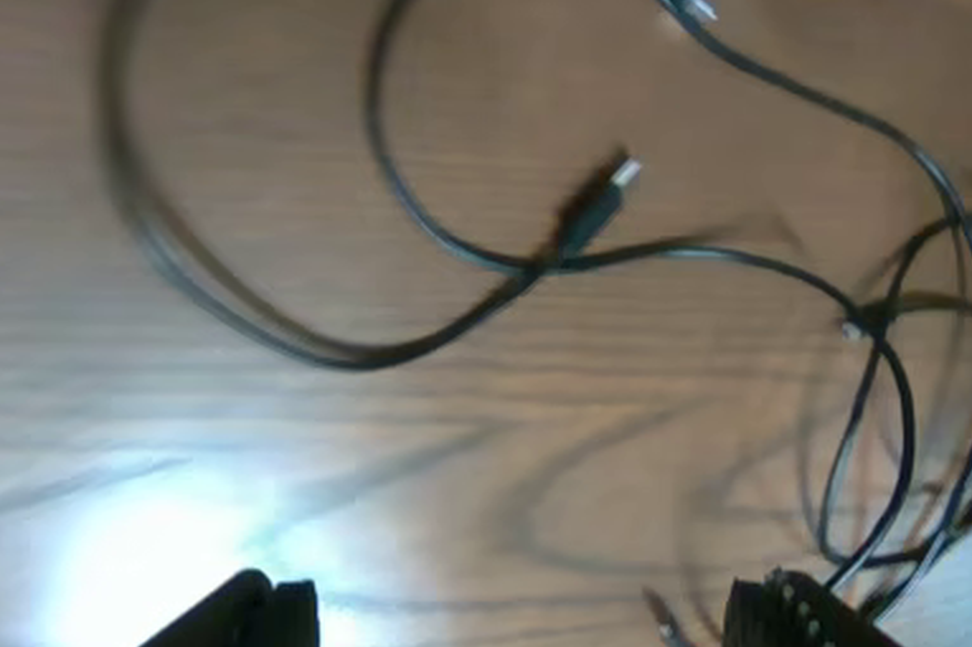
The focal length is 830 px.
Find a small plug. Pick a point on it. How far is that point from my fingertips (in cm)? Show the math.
Where the fingertips would meet: pixel (515, 620), depth ≈ 9.5 cm
Small plug: pixel (595, 204), depth ≈ 32.0 cm
Forward = object depth - fingertip depth = 32.0 - 9.5 = 22.5 cm
Right of the fingertips ≈ 2.9 cm
Down from the fingertips ≈ -8.2 cm
Total distance = sqrt(forward^2 + right^2 + down^2) = sqrt(22.5^2 + 2.9^2 + (-8.2)^2) = 24.1 cm
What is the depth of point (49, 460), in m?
0.26
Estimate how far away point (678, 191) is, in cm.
34.0
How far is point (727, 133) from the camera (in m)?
0.35
